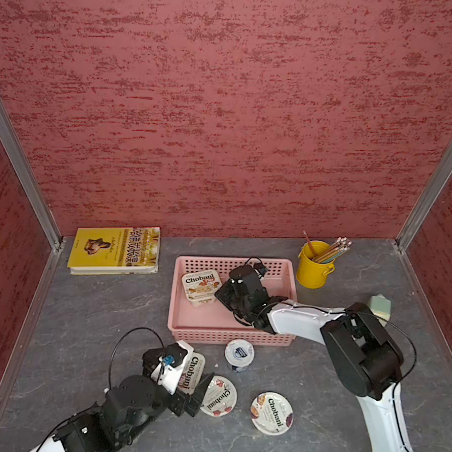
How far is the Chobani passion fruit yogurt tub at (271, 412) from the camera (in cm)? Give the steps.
Endpoints: (256, 427), (286, 397)
True size ≈ 9.9 cm
Size in pixels = √((286 − 256)² + (427 − 397)²) = 42 px
Focal length ≈ 360 px
Distance = focal length × true size ÷ size in pixels = 360 × 9.9 ÷ 42 = 84.9 cm
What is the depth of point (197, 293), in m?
1.035
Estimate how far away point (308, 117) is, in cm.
93.6
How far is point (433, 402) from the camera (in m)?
0.890
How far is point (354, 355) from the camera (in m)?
0.569
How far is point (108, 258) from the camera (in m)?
1.132
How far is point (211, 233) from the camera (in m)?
1.255
